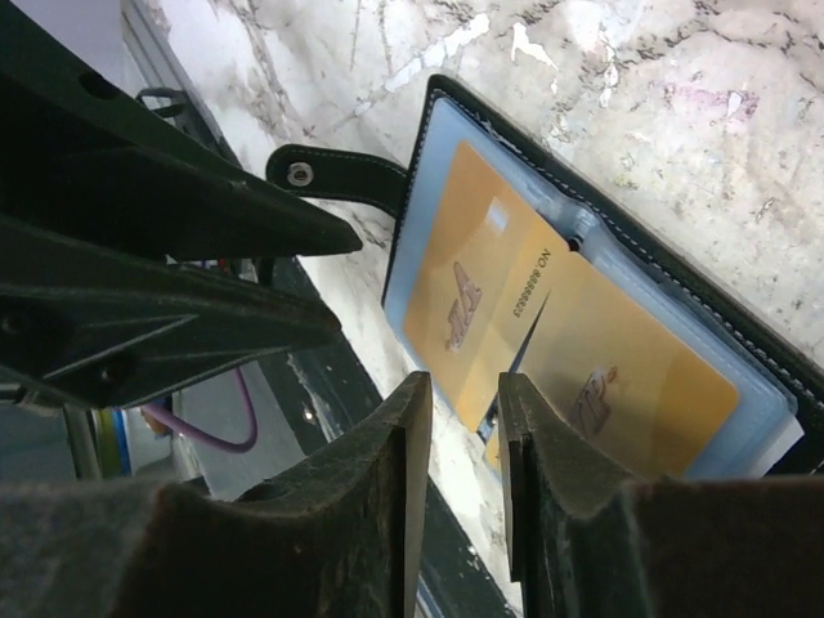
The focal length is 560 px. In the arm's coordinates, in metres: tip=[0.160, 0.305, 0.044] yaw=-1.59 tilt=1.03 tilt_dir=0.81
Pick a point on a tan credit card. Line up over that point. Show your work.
Tan credit card: pixel (622, 379)
Where the gripper would land: (530, 362)
Error right in the picture ≈ 0.034 m
Error up in the picture ≈ 0.005 m (measured in the arm's xy plane; from this camera angle, the point appears below the landing spot)
Picture right, in the arm's axes = (cos(yaw), sin(yaw)) = (cos(-1.59), sin(-1.59)) = (-0.019, -1.000)
Picture up, in the arm's axes = (-sin(yaw), cos(yaw)) = (1.000, -0.019)
Move = error right · picture right + error up · picture up = 0.034 · (-0.019, -1.000) + 0.005 · (1.000, -0.019) = (0.004, -0.034) m
New position = tip + move = (0.160, 0.305) + (0.004, -0.034) = (0.164, 0.271) m
Length of the move = √(0.004² + (-0.034)²) = 0.034 m
Lined up to begin with (within 0.02 m)? 0.034 ≥ 0.02, so no
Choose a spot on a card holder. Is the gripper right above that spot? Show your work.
Card holder: pixel (353, 177)
Where the gripper would land: (530, 362)
Error right in the picture ≈ -0.084 m
Error up in the picture ≈ 0.051 m
Picture right, in the arm's axes = (cos(yaw), sin(yaw)) = (cos(-1.59), sin(-1.59)) = (-0.019, -1.000)
Picture up, in the arm's axes = (-sin(yaw), cos(yaw)) = (1.000, -0.019)
Move = error right · picture right + error up · picture up = -0.084 · (-0.019, -1.000) + 0.051 · (1.000, -0.019) = (0.053, 0.083) m
New position = tip + move = (0.160, 0.305) + (0.053, 0.083) = (0.213, 0.388) m
Length of the move = √(0.053² + 0.083²) = 0.098 m
Lined up (within 0.02 m)? 0.098 ≥ 0.02, so no
